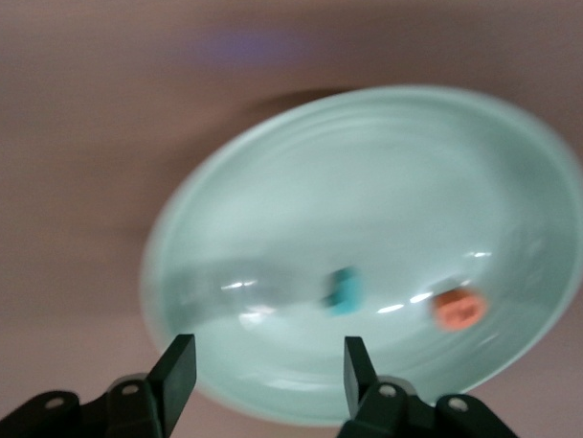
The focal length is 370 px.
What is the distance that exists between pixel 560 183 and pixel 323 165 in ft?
0.31

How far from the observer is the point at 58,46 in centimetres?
13.0

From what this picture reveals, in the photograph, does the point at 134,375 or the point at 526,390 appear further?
the point at 526,390

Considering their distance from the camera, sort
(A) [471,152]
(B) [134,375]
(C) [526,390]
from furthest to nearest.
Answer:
1. (C) [526,390]
2. (A) [471,152]
3. (B) [134,375]

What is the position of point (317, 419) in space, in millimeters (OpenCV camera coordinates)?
(16, 120, 221)

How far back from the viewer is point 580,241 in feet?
0.52

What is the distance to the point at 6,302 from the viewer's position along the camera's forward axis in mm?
191

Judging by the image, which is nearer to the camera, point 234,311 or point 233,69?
point 233,69

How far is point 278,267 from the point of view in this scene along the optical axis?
0.600 feet

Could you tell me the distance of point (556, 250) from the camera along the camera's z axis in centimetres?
17.0

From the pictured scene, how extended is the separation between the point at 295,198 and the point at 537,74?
108 mm

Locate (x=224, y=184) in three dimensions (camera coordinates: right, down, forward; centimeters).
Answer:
(-2.6, -1.4, 14.6)

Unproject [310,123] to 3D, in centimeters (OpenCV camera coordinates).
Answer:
(0.7, -3.5, 13.6)

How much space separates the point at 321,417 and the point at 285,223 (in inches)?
5.13

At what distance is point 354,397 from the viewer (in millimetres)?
126

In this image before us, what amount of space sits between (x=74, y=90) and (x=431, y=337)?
0.22 metres

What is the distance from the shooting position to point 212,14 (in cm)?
12.7

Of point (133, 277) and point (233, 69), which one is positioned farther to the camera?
point (133, 277)

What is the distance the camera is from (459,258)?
0.19 meters

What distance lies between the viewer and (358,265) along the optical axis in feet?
0.61

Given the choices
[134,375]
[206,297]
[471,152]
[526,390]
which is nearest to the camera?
[134,375]

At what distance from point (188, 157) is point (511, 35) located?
0.437 ft

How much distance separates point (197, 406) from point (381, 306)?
0.14m
